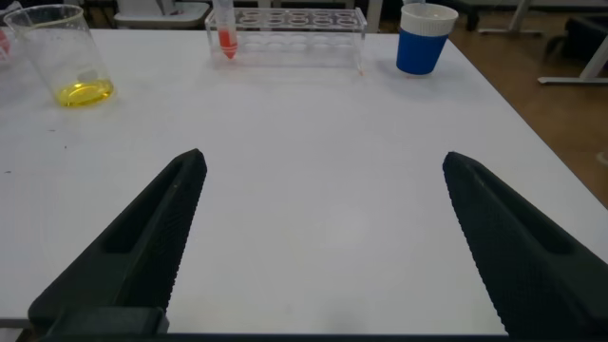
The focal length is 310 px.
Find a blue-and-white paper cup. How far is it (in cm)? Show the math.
Location: (416, 62)
Endpoints: (400, 36), (445, 41)
Size in pixels = √((445 − 400)² + (41 − 36)²) = 45 px
Physical size ≈ 6.2 cm
Depth = focal length × physical size / size in pixels = 310 × 6.2 / 45 = 42.7 cm
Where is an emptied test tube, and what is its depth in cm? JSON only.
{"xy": [226, 25], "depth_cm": 45.5}
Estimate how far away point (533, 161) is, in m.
0.34
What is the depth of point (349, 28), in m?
0.47
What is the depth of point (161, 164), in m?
0.33
